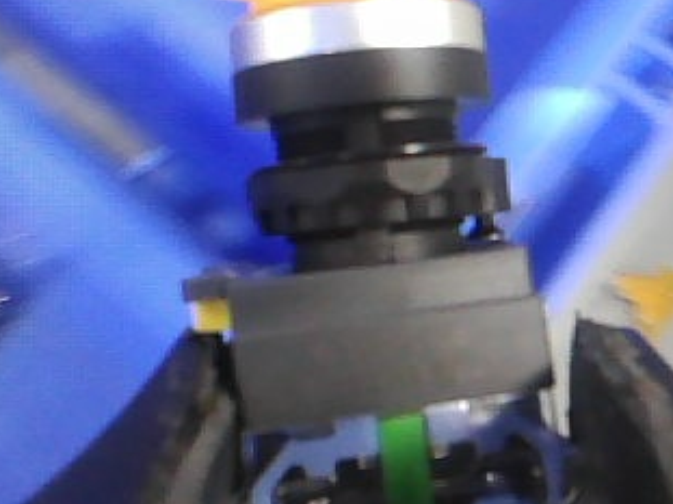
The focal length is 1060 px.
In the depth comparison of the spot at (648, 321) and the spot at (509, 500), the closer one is the spot at (509, 500).
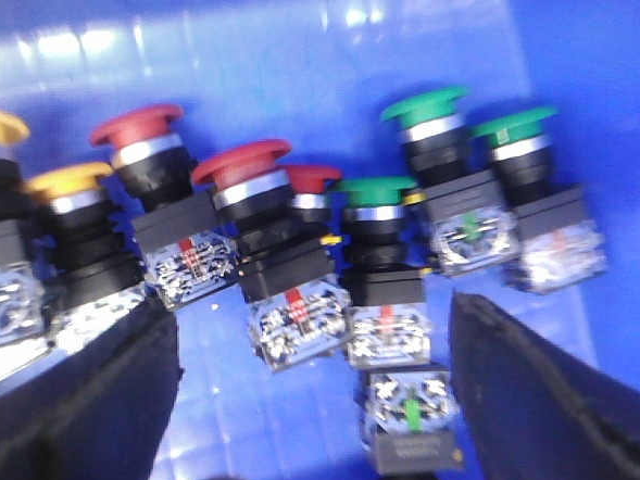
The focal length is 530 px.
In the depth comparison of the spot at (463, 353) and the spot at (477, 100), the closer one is the spot at (463, 353).
